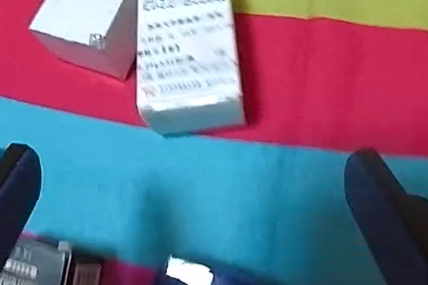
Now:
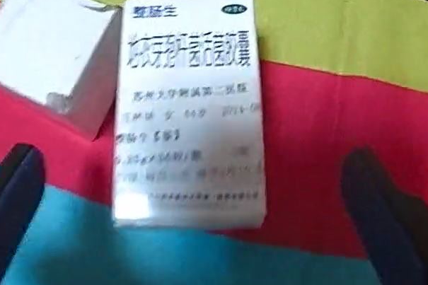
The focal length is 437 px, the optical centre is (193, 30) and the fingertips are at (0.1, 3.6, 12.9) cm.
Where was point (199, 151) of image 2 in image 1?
[192, 56]
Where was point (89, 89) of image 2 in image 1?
[118, 32]
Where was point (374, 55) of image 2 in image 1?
[331, 3]
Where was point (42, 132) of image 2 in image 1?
[84, 81]
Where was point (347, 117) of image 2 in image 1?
[312, 47]
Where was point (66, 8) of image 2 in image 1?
out of view
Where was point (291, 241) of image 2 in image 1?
[274, 138]
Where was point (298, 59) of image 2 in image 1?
[271, 10]
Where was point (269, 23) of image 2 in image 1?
out of view
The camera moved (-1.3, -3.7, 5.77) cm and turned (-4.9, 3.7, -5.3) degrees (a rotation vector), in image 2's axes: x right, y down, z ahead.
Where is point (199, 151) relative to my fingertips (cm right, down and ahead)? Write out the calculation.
In image 1: (192, 56)
Lens distortion: small
With the camera's turn undone = (192, 56) rotated by (4.9, -3.7, 5.3) degrees = (163, 17)
Disparity in y = 17 - 151 = -134 px
Pixels from centre = 17 - 30 = -13 px
Depth = (focal length * move down - pixels from centre * move ahead) / disparity = (437 * (-3.7) - (-13) * 5.77) / (-134) = (-1616.9 - (-75.01)) / (-134) = -1541.89 / (-134) = 11.5 cm
Right of the camera = (x - centre x) * depth / focal length = (199 - 193) * 11.5 / 437 = 0.2 cm
Down from the camera = (y - centre y) * depth / focal length = (151 - 30) * 11.5 / 437 = 3.2 cm
Offset = (right, down, depth) - fingertips = (0.2, 3.2, 11.5) - (0.1, 3.6, 12.9) = (0.1, -0.4, -1.4) cm
Is that point where the fingertips would close? yes
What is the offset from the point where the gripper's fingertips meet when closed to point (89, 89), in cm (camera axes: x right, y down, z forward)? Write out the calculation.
In image 1: (118, 32)
Lens distortion: small
With the camera's turn undone = (118, 32) rotated by (4.9, -3.7, 5.3) degrees = (90, -14)
Disparity in y = -14 - 89 = -103 px
Pixels from centre = -14 - 30 = -44 px
Depth = (focal length * move down - pixels from centre * move ahead) / disparity = (437 * (-3.7) - (-44) * 5.77) / (-103) = (-1616.9 - (-253.88)) / (-103) = -1363.02 / (-103) = 13.2 cm
Right of the camera ~ -3.3 cm
Down from the camera ~ 1.9 cm
Offset = (right, down, depth) - fingertips = (-3.3, 1.9, 13.2) - (0.1, 3.6, 12.9) = (-3.4, -1.7, 0.3) cm
Is that point where the fingertips would close? maybe
